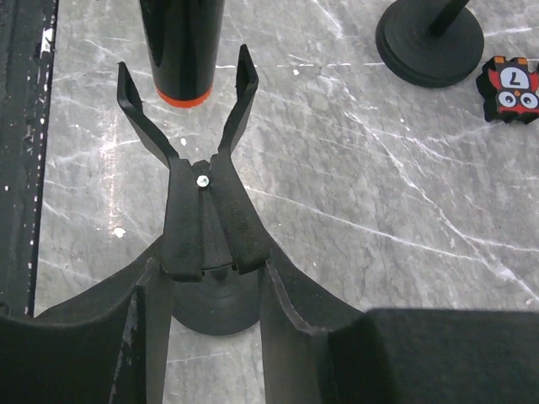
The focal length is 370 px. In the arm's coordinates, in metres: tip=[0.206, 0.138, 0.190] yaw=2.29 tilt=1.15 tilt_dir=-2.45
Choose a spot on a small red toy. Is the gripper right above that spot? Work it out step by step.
Small red toy: at (510, 88)
Spot straight below the gripper: (216, 246)
Gap right in the picture ~ 0.303 m
Gap up in the picture ~ 0.190 m
Picture right, in the arm's axes = (cos(yaw), sin(yaw)) = (cos(2.29), sin(2.29)) = (-0.659, 0.752)
Picture up, in the arm's axes = (-sin(yaw), cos(yaw)) = (-0.752, -0.659)
Move = gap right * picture right + gap up * picture up = 0.303 * (-0.659, 0.752) + 0.190 * (-0.752, -0.659) = (-0.343, 0.103) m
Target = tip + move = (0.206, 0.138) + (-0.343, 0.103) = (-0.137, 0.241) m
Length of the move = sqrt((-0.343)**2 + 0.103**2) = 0.358 m
Lined up (within 0.02 m)? 0.358 >= 0.02, so no
